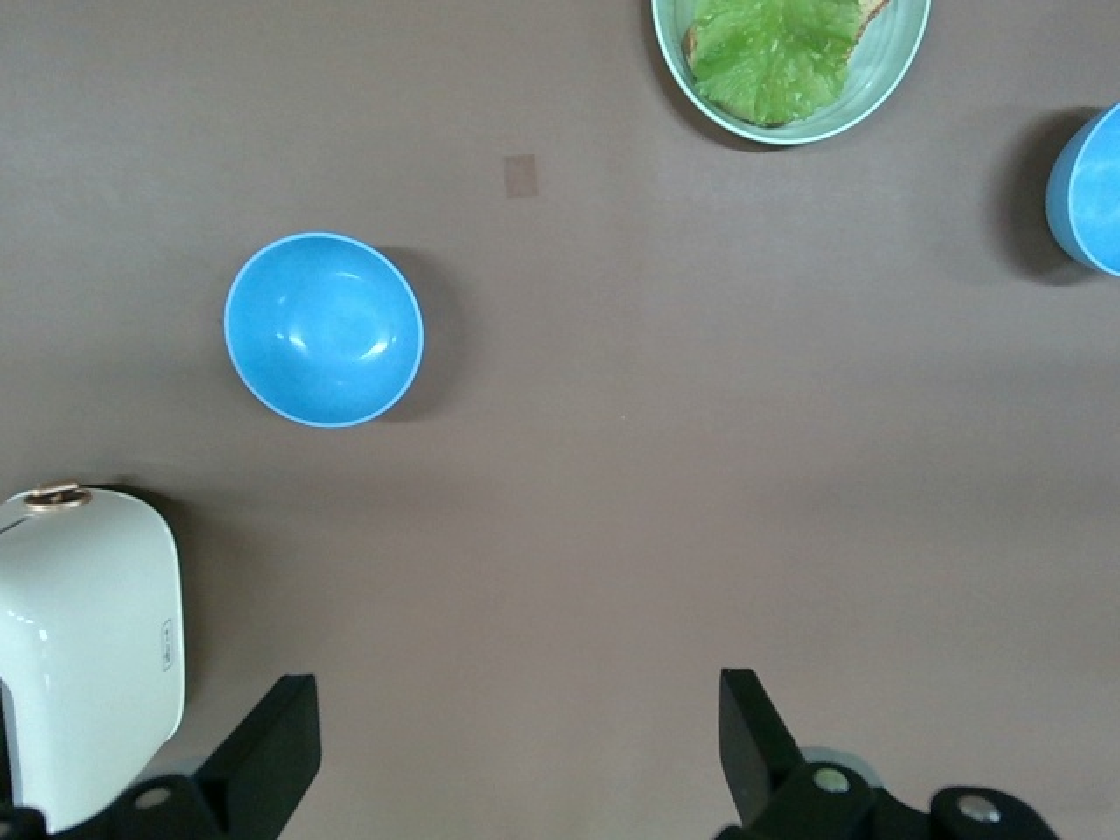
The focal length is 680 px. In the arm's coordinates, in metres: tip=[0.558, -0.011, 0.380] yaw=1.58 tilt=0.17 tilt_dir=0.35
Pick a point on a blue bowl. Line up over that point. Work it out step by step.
Blue bowl: at (324, 328)
Where the gripper would land: (524, 385)
Error right in the image ≈ -0.152 m
Error up in the image ≈ 0.049 m
Image right, in the arm's axes = (cos(yaw), sin(yaw)) = (cos(1.58), sin(1.58)) = (-0.009, 1.000)
Image up, in the arm's axes = (-sin(yaw), cos(yaw)) = (-1.000, -0.009)
Move = error right × image right + error up × image up = -0.152 × (-0.009, 1.000) + 0.049 × (-1.000, -0.009) = (-0.048, -0.152) m
Target = tip + move = (0.558, -0.011) + (-0.048, -0.152) = (0.510, -0.163) m
Distance to move = √((-0.048)² + (-0.152)²) = 0.159 m
Lined up to begin with (within 0.02 m)? 0.159 ≥ 0.02, so no
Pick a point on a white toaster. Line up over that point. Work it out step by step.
White toaster: at (91, 595)
Where the gripper would land: (524, 385)
Error right in the image ≈ -0.288 m
Error up in the image ≈ -0.111 m
Image right, in the arm's axes = (cos(yaw), sin(yaw)) = (cos(1.58), sin(1.58)) = (-0.009, 1.000)
Image up, in the arm's axes = (-sin(yaw), cos(yaw)) = (-1.000, -0.009)
Move = error right × image right + error up × image up = -0.288 × (-0.009, 1.000) + (-0.111) × (-1.000, -0.009) = (0.114, -0.287) m
Target = tip + move = (0.558, -0.011) + (0.114, -0.287) = (0.672, -0.298) m
Distance to move = √(0.114² + (-0.287)²) = 0.309 m
Lined up to begin with (within 0.02 m)? 0.309 ≥ 0.02, so no
